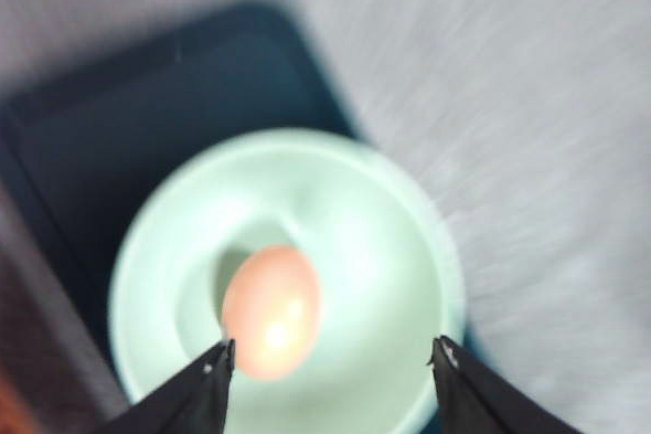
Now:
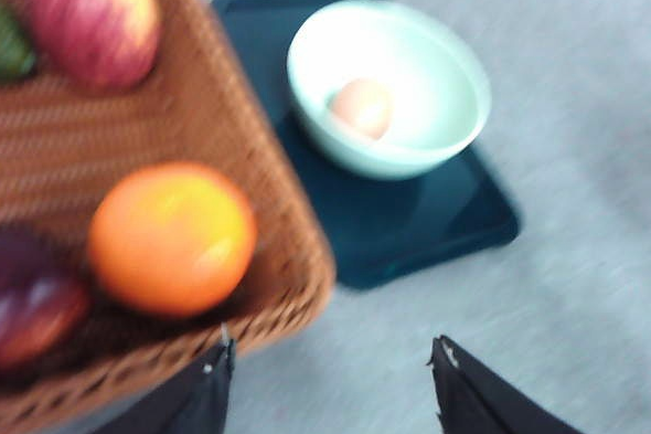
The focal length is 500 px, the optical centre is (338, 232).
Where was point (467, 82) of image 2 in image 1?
[422, 252]
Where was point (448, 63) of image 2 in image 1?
[391, 207]
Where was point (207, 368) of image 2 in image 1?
on the gripper
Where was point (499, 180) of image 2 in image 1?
[479, 334]
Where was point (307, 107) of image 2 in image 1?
hidden
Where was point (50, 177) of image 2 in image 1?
out of view
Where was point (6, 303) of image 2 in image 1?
out of view
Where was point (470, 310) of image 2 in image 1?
out of view
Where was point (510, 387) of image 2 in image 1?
on the gripper
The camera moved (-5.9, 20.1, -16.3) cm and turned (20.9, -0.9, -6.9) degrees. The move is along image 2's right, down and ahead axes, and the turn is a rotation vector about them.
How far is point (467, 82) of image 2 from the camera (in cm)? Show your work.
Same point in image 1: (422, 252)
Lens distortion: small
Without the rotation = (422, 252) rotated by (-20.9, 0.9, 6.9) degrees = (423, 458)
Disparity in y = 458 − 82 = 376 px
Pixels from centre = 458 − 232 = 226 px
Depth = (focal length × move down − pixels from centre × move ahead) / disparity = (500 × 20.1 − 226 × (-16.3)) / 376 = (10050 − (-3683.8)) / 376 = 13733.8 / 376 = 36.5 cm
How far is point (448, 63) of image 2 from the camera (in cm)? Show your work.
Same point in image 1: (391, 207)
Lens distortion: small
Without the rotation = (391, 207) rotated by (-20.9, 0.9, 6.9) degrees = (393, 402)
Disparity in y = 402 − 63 = 339 px
Pixels from centre = 402 − 232 = 170 px
Depth = (focal length × move down − pixels from centre × move ahead) / disparity = (500 × 20.1 − 170 × (-16.3)) / 339 = (10050 − (-2771)) / 339 = 12821 / 339 = 37.8 cm
